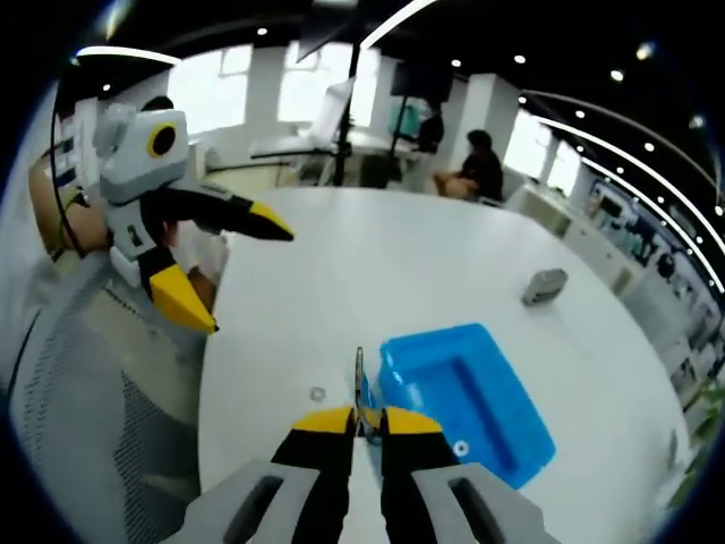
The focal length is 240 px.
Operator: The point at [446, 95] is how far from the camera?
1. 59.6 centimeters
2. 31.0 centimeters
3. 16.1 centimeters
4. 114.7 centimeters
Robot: 4
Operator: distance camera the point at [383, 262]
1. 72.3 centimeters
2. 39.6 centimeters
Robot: 2
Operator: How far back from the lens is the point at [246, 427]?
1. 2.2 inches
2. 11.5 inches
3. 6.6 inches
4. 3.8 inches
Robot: 3
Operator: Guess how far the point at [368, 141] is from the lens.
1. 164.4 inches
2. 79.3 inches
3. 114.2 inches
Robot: 2
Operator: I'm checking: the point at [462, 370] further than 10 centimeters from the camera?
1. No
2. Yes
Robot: 2
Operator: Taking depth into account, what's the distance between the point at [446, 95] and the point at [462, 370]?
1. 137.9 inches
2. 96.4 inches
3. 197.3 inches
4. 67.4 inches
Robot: 4
